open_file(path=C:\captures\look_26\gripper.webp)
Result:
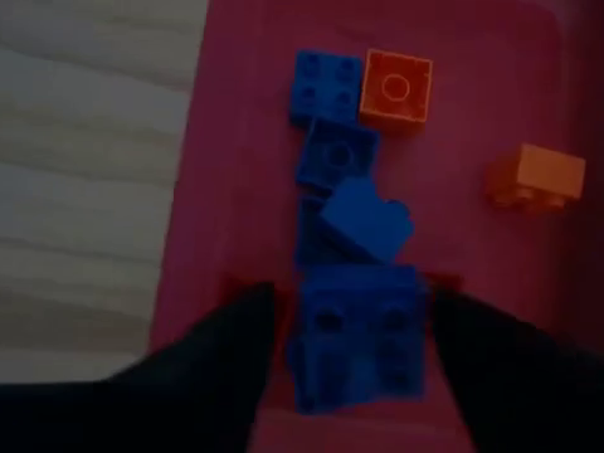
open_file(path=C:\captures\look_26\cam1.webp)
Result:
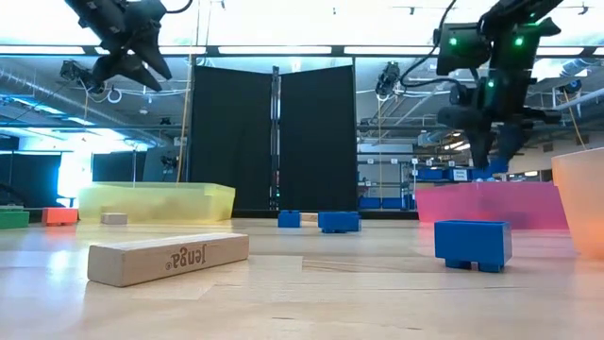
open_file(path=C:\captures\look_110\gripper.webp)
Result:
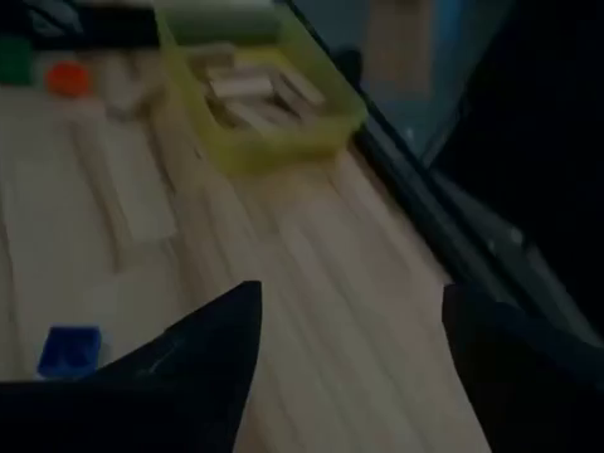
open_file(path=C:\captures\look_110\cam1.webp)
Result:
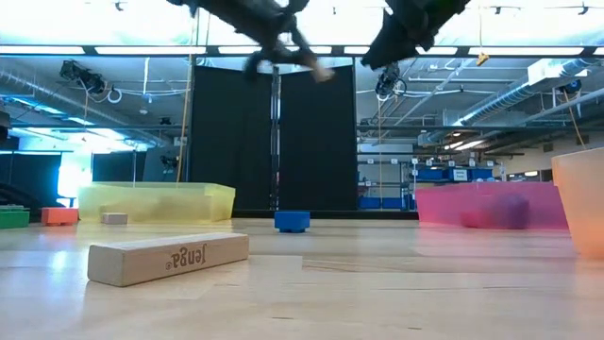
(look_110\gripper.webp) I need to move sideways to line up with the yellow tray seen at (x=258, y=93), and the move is 0.08 m left.
